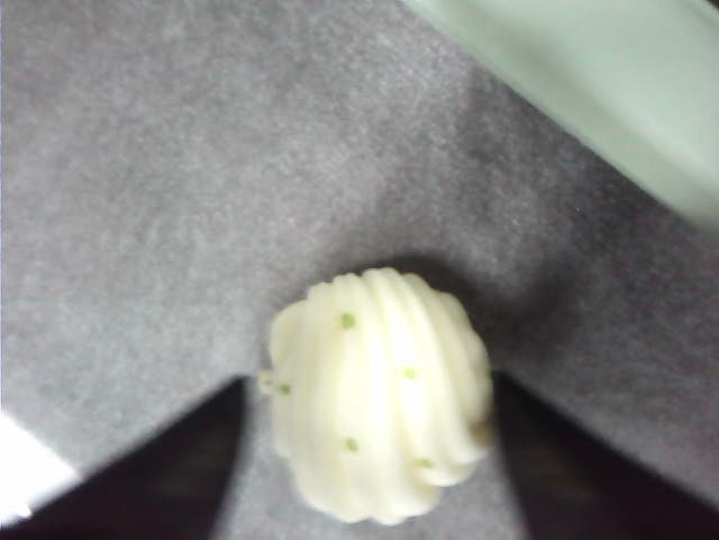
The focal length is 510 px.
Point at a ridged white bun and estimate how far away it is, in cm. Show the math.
Pixel: (378, 385)
Opposite edges: (353, 275), (406, 517)
Size in the image = sqrt((406 - 353)**2 + (517 - 275)**2) = 248 px
Real size ~ 5.2 cm
Distance from the camera = focal length * real size / size in the image = 510 * 5.2 / 248 = 10.7 cm
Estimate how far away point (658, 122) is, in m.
0.069
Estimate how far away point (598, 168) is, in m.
0.121
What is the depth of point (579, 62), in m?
0.069
